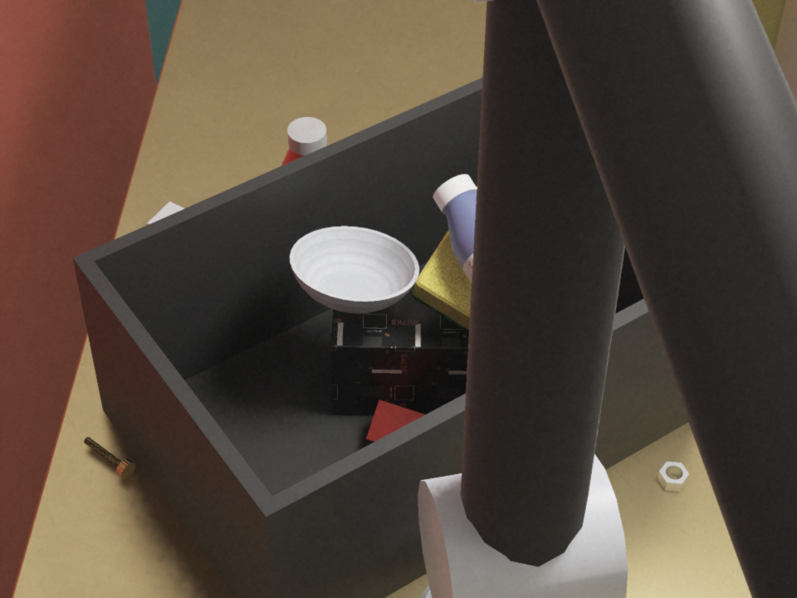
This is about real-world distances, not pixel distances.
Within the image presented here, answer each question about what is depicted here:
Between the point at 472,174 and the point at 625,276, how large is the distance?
162mm

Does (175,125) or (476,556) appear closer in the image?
(476,556)

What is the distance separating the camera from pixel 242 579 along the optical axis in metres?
1.091

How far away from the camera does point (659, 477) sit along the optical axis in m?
1.203

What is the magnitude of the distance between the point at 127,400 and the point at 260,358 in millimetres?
148

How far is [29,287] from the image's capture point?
2.060 metres

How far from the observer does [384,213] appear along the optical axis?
1.274 metres

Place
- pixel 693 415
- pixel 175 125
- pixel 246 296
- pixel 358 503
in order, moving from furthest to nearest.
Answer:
pixel 175 125 > pixel 246 296 > pixel 358 503 > pixel 693 415

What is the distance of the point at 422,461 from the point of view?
1.043 metres

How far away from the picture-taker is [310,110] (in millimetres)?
1482

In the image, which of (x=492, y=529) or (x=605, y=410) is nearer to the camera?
(x=492, y=529)

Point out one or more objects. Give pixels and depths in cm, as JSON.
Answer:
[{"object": "bowl", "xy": [354, 268], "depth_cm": 119.9}]

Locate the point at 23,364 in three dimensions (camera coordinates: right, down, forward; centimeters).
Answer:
(-47.9, 8.3, 205.8)

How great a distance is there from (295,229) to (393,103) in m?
0.307

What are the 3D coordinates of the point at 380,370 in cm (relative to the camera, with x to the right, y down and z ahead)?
(-1.3, 5.3, 119.8)

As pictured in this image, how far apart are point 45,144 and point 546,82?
148.6 centimetres

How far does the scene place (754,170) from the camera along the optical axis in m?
0.553

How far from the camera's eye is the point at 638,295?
1.226m
